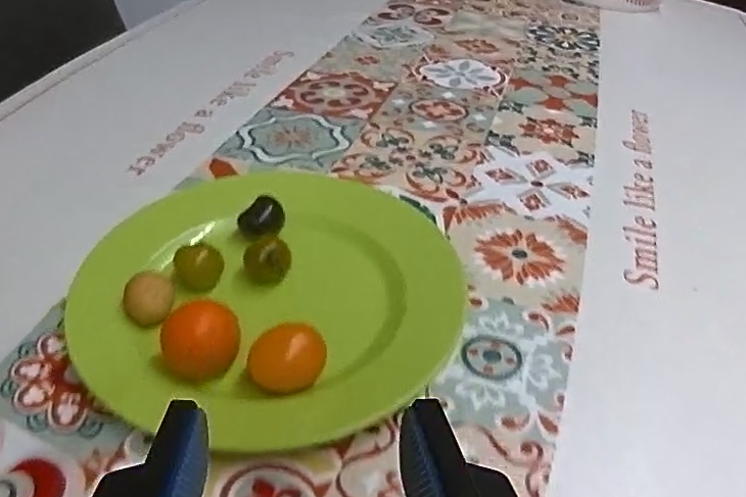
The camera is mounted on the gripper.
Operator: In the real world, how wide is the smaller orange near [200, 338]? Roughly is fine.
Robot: I'd estimate 38 millimetres.
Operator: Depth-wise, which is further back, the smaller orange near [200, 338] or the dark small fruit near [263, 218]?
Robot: The dark small fruit is farther.
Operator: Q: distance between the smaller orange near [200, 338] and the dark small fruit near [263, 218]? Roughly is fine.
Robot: 117 millimetres or so.
